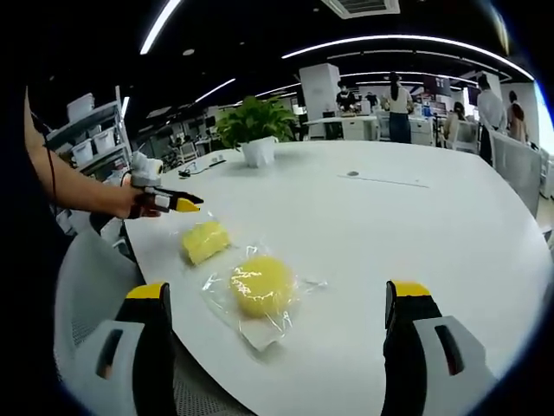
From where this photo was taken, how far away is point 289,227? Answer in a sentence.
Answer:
The camera is 0.360 metres from point 289,227.
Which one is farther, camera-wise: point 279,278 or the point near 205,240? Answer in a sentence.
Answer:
The point near 205,240 is farther.
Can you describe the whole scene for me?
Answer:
A big white table with rounded edges stands in a busy, open office with a dark ceiling and bright strip lights. On it are two yellow items in clear plastic wrapping and a leafy plant in a white pot, while an arm reaches in from the left with a yellow-tipped gripper. Several people are standing or sitting in the background.
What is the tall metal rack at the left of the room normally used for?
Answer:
Storing things on shelves
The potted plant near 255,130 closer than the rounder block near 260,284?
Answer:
no
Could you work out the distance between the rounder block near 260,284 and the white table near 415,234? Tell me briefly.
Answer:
About 0.271 metres, straight-line.
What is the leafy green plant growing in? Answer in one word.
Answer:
Pot
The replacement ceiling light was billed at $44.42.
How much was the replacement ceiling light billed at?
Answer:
The replacement ceiling light was billed at $44.42.
